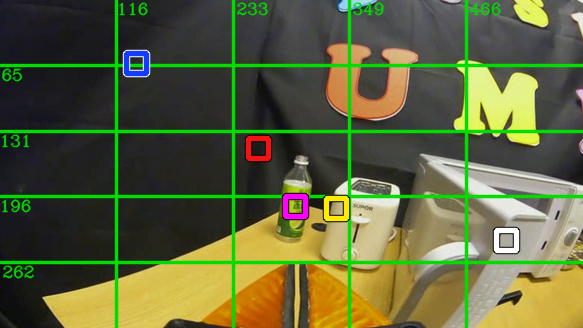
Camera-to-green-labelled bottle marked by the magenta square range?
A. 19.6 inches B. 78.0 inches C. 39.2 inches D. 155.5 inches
A
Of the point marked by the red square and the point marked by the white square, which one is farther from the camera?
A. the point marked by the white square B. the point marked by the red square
B
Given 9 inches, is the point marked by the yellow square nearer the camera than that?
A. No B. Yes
A
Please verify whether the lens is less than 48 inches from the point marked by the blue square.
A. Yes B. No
A
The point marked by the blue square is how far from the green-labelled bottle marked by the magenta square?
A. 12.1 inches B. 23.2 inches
B
